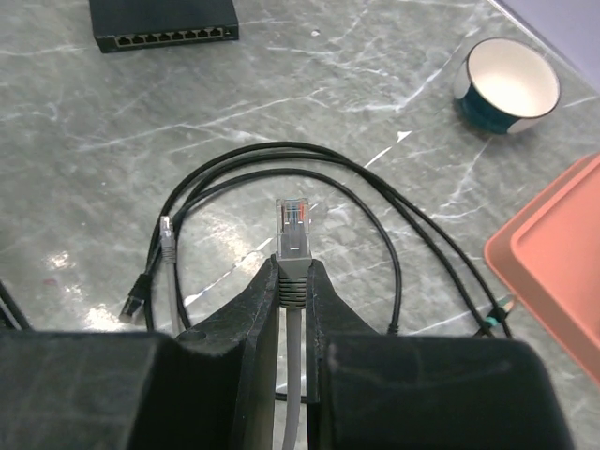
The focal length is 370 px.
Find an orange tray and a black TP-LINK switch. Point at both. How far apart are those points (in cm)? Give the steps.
Orange tray: at (545, 253), depth: about 39.7 cm
Black TP-LINK switch: at (124, 23), depth: about 40.8 cm
Gap in the image plane: about 52.9 cm
Depth gap = 40.8 - 39.7 = 1.1 cm
Straight-line distance = sqrt(gap in the image plane^2 + depth gap^2) = sqrt(52.9^2 + 1.1^2) = 52.9 cm
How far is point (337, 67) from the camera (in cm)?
46.0
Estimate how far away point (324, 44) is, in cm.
47.0
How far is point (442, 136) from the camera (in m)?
0.449
